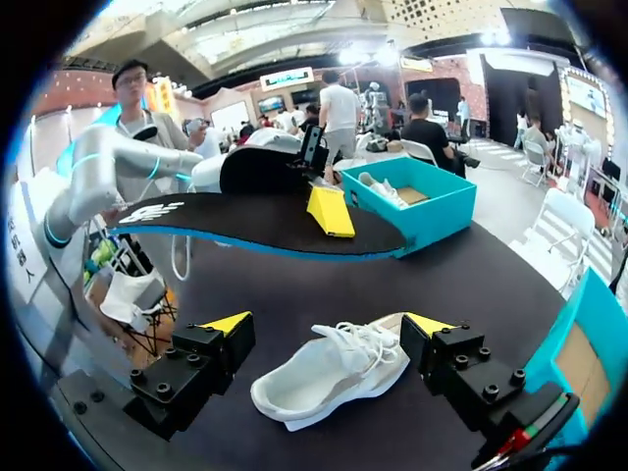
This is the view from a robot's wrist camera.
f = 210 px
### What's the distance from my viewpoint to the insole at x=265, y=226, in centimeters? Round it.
12

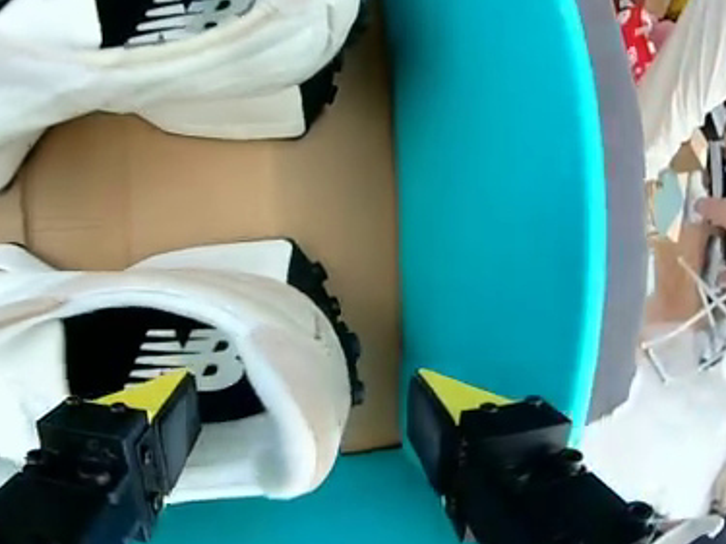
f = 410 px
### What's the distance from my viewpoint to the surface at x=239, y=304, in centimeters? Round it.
11

